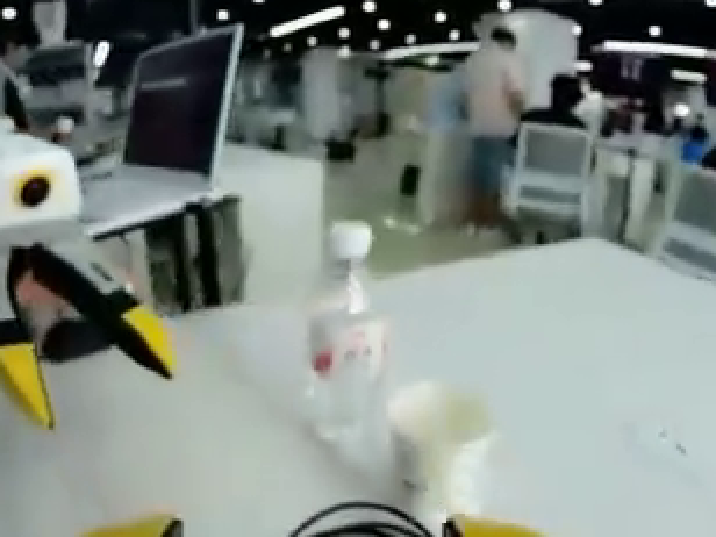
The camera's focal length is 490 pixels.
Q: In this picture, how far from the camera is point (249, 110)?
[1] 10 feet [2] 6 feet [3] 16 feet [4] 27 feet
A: [3] 16 feet
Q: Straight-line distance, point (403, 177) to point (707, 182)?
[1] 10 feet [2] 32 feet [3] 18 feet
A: [1] 10 feet
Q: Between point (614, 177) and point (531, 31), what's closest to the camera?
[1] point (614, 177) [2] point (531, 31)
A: [1] point (614, 177)
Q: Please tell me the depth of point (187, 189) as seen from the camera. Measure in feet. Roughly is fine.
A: 2 feet.
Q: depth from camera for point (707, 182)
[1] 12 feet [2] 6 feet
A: [2] 6 feet
